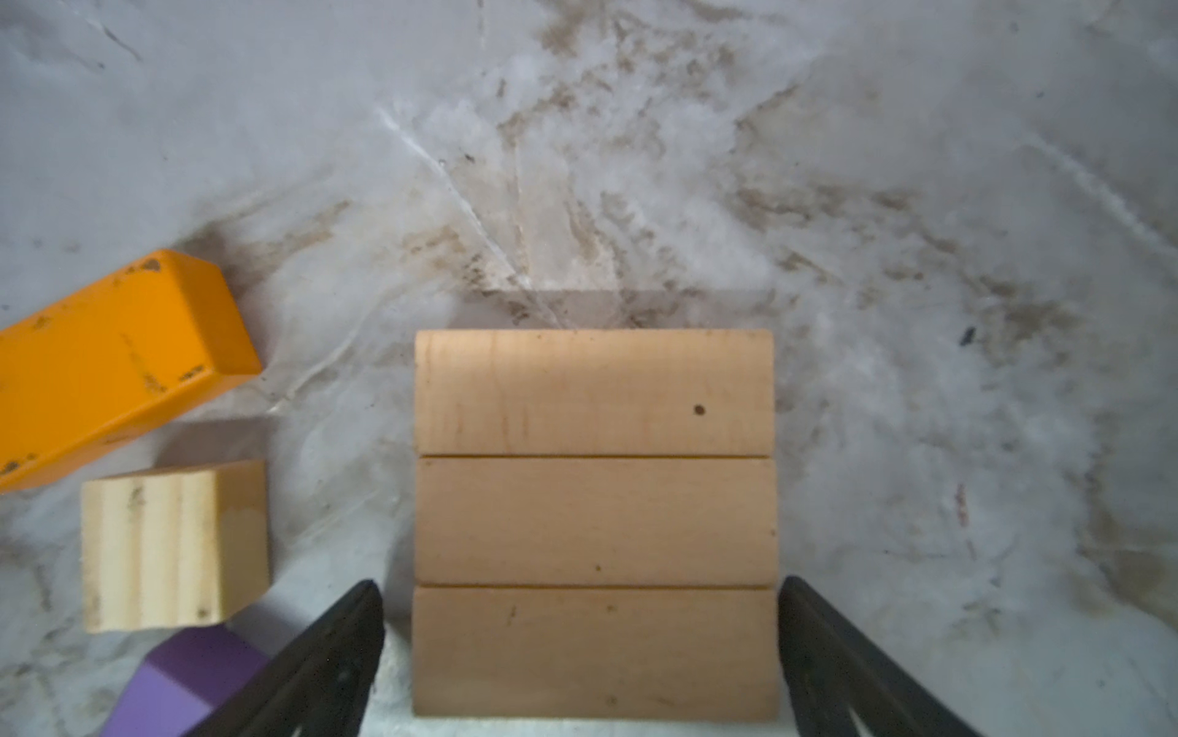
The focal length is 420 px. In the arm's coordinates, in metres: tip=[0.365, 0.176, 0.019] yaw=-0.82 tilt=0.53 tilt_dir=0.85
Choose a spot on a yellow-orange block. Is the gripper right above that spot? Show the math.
Yellow-orange block: pixel (141, 346)
Where the gripper would land: (575, 602)
Error right in the picture ≈ -0.091 m
Error up in the picture ≈ 0.053 m
Picture right, in the arm's axes = (cos(yaw), sin(yaw)) = (cos(-0.82), sin(-0.82)) = (0.682, -0.731)
Picture up, in the arm's axes = (-sin(yaw), cos(yaw)) = (0.731, 0.682)
Move = error right * picture right + error up * picture up = -0.091 * (0.682, -0.731) + 0.053 * (0.731, 0.682) = (-0.023, 0.103) m
New position = tip + move = (0.365, 0.176) + (-0.023, 0.103) = (0.342, 0.279) m
Distance to move = sqrt((-0.023)^2 + 0.103^2) = 0.106 m
Lined up (within 0.02 m)? 0.106 >= 0.02, so no
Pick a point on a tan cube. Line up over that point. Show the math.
Tan cube: pixel (173, 526)
Where the gripper would land: (575, 602)
Error right in the picture ≈ -0.083 m
Error up in the picture ≈ 0.018 m
Picture right, in the arm's axes = (cos(yaw), sin(yaw)) = (cos(-0.82), sin(-0.82)) = (0.682, -0.731)
Picture up, in the arm's axes = (-sin(yaw), cos(yaw)) = (0.731, 0.682)
Move = error right * picture right + error up * picture up = -0.083 * (0.682, -0.731) + 0.018 * (0.731, 0.682) = (-0.043, 0.073) m
New position = tip + move = (0.365, 0.176) + (-0.043, 0.073) = (0.322, 0.249) m
Distance to move = sqrt((-0.043)^2 + 0.073^2) = 0.085 m
Lined up before the move (within 0.02 m)? 0.085 >= 0.02, so no
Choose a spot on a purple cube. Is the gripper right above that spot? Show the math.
Purple cube: pixel (202, 664)
Where the gripper would land: (575, 602)
Error right in the picture ≈ -0.080 m
Error up in the picture ≈ -0.011 m
Picture right, in the arm's axes = (cos(yaw), sin(yaw)) = (cos(-0.82), sin(-0.82)) = (0.682, -0.731)
Picture up, in the arm's axes = (-sin(yaw), cos(yaw)) = (0.731, 0.682)
Move = error right * picture right + error up * picture up = -0.080 * (0.682, -0.731) + (-0.011) * (0.731, 0.682) = (-0.063, 0.051) m
New position = tip + move = (0.365, 0.176) + (-0.063, 0.051) = (0.302, 0.227) m
Distance to move = sqrt((-0.063)^2 + 0.051^2) = 0.081 m
Lined up (within 0.02 m)? 0.081 >= 0.02, so no
